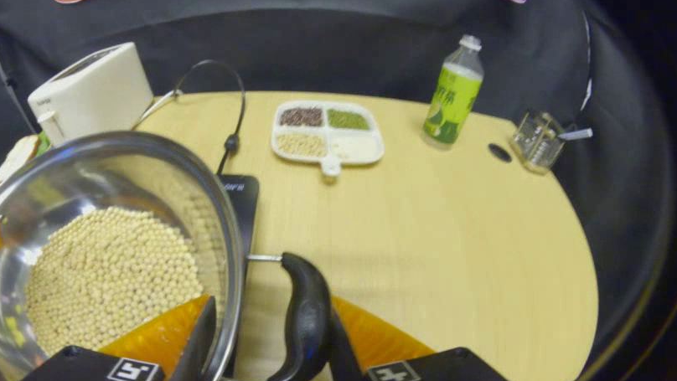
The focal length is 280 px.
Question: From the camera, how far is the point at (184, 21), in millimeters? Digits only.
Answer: 386

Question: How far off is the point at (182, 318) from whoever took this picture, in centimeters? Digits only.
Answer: 9.3

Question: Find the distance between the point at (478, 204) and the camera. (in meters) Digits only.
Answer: 0.356

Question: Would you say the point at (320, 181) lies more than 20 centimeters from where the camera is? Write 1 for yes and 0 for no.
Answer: 1

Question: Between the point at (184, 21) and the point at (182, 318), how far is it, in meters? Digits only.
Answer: 0.603

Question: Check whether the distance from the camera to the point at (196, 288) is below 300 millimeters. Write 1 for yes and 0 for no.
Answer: 1

